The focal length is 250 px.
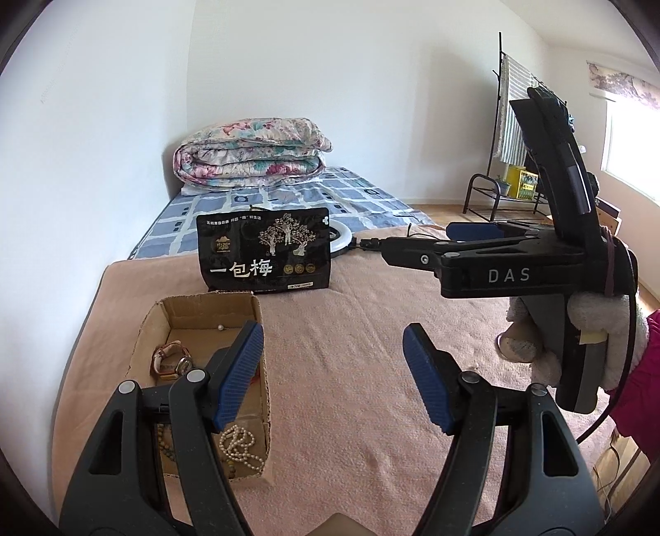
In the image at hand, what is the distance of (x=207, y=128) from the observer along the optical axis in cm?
93.8

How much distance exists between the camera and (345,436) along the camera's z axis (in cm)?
23.8

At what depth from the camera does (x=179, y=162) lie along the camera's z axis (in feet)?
2.975

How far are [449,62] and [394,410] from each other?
234.4cm

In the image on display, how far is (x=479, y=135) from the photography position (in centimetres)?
186.3

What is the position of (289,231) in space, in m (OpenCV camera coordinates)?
(-0.071, -0.049, 0.435)

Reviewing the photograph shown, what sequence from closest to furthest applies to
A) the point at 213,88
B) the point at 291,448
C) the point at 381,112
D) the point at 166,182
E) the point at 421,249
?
the point at 421,249 → the point at 291,448 → the point at 166,182 → the point at 213,88 → the point at 381,112

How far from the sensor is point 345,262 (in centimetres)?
56.7

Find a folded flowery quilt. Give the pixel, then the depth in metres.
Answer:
(252,151), 1.041 metres

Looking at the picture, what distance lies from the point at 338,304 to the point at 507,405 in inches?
15.34

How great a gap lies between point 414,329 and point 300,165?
117.4cm

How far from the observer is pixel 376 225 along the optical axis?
790 mm

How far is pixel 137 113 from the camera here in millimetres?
558

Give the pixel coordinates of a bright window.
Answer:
(631, 157)

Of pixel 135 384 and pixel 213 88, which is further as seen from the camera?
pixel 213 88

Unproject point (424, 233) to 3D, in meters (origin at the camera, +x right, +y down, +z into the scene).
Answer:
(0.277, -0.079, 0.717)

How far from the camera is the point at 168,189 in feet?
3.192

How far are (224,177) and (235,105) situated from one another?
63.1 centimetres

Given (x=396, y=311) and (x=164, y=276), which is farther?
(x=164, y=276)
